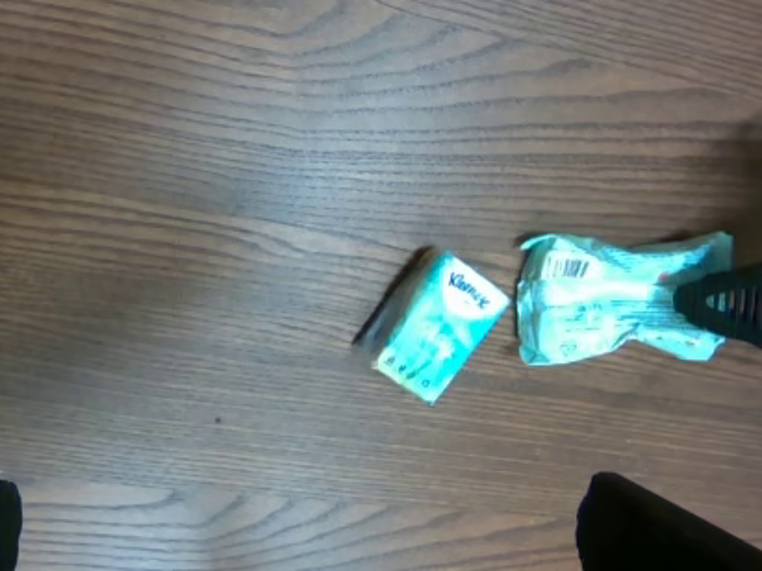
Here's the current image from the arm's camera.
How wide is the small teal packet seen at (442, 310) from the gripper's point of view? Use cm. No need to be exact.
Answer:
That'd be about 7 cm.
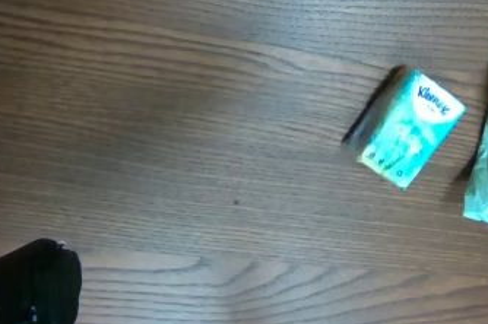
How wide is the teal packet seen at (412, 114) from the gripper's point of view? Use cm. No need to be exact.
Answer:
That'd be about 7 cm.
